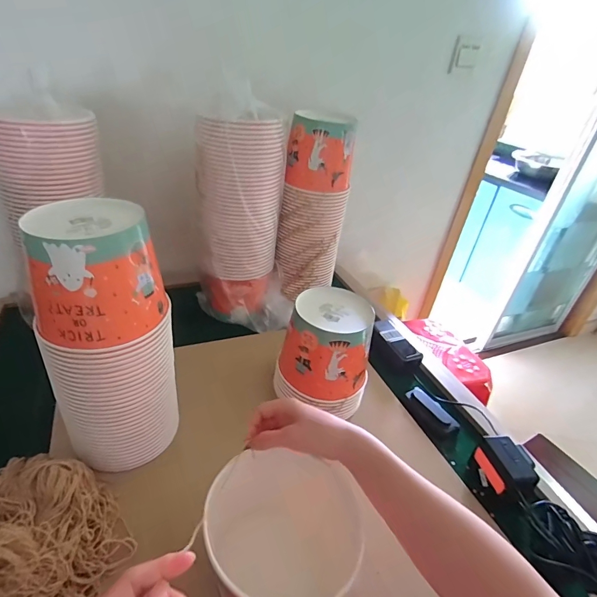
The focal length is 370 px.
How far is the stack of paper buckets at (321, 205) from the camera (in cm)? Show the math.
Endpoints: (315, 111), (294, 300)
Physical size ≈ 43.2 cm
Size in the image = √((315 - 294)² + (300 - 111)²) = 190 px
Depth = focal length · physical size / size in the image = 370 · 43.2 / 190 = 84.1 cm
